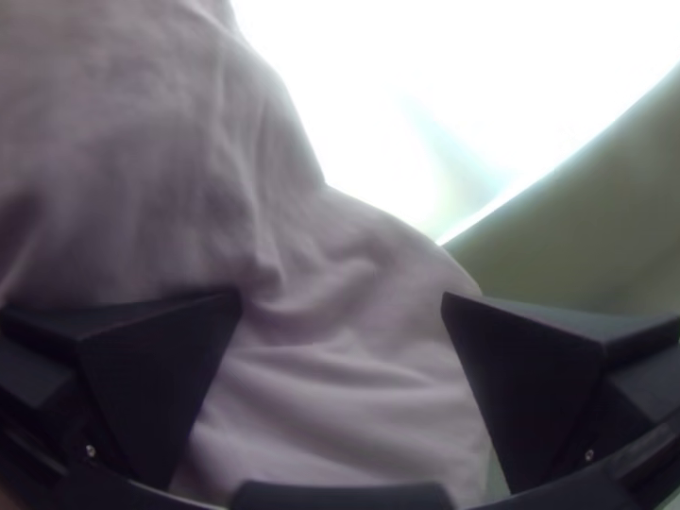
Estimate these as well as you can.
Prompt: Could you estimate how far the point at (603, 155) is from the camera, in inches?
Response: 19.6 inches.

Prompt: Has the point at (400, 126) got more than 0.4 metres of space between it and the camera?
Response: Yep.

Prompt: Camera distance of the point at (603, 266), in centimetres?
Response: The point at (603, 266) sits about 69.8 centimetres away.

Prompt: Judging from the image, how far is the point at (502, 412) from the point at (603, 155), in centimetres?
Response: My estimate is 71.3 centimetres.

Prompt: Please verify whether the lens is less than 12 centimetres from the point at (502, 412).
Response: Yep.

